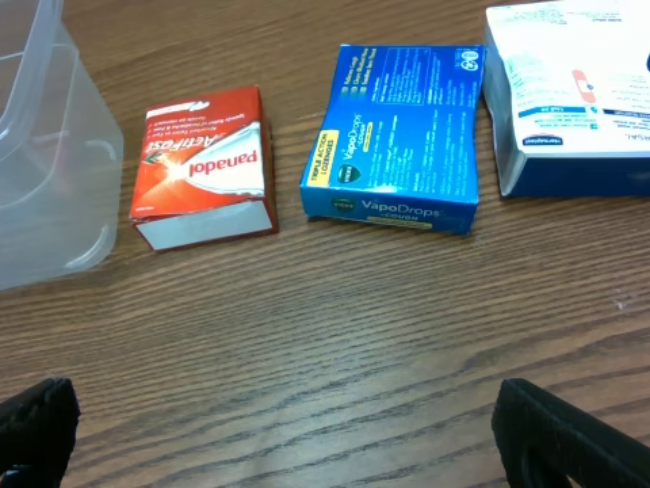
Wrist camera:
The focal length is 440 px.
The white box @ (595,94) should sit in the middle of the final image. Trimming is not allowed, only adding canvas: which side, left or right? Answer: right
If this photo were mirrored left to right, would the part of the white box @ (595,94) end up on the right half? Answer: no
